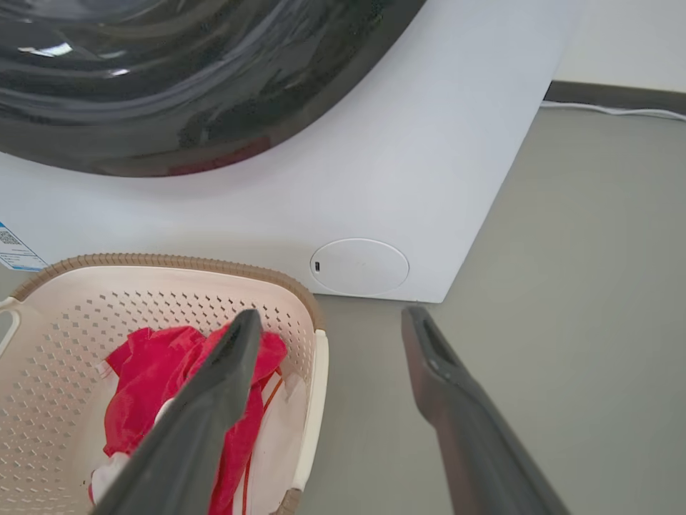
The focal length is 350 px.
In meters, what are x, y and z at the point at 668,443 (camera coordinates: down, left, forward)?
(0.227, -0.399, 0.408)

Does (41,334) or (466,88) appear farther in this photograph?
(41,334)

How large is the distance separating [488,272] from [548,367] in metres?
0.162

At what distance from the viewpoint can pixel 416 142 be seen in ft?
0.983

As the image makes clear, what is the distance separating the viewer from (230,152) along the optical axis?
10.53 inches

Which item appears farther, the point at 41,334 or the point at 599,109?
the point at 599,109

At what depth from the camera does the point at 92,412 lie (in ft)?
1.255

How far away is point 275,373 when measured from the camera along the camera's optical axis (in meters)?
0.374

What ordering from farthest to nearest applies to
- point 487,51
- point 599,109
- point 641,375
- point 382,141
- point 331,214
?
point 599,109 > point 641,375 > point 331,214 > point 382,141 > point 487,51

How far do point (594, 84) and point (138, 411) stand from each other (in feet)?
4.120

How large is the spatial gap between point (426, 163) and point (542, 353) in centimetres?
33.3

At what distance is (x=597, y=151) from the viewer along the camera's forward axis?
31.03 inches

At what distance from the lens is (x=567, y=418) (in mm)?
422

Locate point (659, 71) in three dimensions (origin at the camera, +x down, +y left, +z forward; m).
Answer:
(-0.488, -0.831, 0.946)

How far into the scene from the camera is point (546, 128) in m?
0.830

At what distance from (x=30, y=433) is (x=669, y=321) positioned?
32.80 inches

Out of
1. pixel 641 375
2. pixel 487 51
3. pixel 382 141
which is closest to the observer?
pixel 487 51

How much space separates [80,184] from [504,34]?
387 mm

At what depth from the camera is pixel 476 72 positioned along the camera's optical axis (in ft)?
0.829

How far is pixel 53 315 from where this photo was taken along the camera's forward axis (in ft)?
1.143

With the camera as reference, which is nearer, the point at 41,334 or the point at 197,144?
the point at 197,144

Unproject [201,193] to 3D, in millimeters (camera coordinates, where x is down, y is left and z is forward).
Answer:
(-64, 141, 347)

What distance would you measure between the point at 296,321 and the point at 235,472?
0.152m
